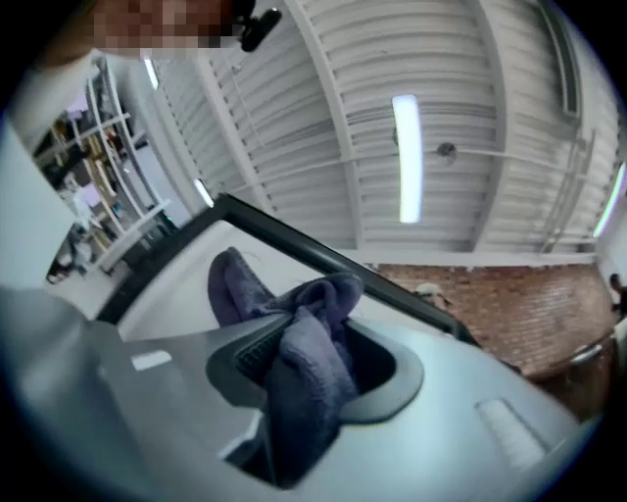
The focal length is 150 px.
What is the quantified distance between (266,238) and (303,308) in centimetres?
8.4

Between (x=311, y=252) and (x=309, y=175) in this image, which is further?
(x=309, y=175)

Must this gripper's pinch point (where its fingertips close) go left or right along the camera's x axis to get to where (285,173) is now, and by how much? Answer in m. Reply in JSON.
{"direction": "left", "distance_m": 0.405}

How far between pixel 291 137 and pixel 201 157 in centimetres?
202.1

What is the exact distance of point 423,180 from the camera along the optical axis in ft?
4.472

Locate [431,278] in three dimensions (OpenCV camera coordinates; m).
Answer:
(1.369, 0.406, 1.444)

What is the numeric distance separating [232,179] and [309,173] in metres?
1.480

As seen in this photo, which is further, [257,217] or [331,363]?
[257,217]

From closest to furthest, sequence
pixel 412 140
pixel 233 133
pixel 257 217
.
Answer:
pixel 257 217, pixel 412 140, pixel 233 133

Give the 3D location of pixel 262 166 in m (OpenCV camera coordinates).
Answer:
(-0.785, -1.162, 1.969)

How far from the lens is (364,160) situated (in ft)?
4.810

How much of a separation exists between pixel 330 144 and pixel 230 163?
168.9 cm

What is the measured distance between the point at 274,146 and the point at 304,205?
3.045 feet

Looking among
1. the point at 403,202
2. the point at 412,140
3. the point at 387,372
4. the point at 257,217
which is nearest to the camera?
the point at 387,372

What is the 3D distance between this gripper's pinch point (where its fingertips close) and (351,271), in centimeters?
7.6

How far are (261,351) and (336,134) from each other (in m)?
1.841

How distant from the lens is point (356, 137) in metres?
1.331

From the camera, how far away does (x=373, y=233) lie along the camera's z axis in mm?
2069

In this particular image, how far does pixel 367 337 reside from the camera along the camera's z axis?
0.076 m

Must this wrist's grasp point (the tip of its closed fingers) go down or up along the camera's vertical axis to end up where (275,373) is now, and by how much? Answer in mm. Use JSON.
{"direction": "down", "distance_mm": 32}

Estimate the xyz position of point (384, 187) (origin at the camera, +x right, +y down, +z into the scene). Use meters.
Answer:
(0.827, -0.674, 1.595)

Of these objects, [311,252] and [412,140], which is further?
[412,140]

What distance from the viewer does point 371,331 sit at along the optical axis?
81 mm

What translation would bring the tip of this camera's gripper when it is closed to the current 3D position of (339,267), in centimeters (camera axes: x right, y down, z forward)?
(3.4, -2.8, 5.2)

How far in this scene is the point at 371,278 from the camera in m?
0.167

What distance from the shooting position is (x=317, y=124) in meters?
1.364

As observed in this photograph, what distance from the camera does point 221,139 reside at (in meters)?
1.806
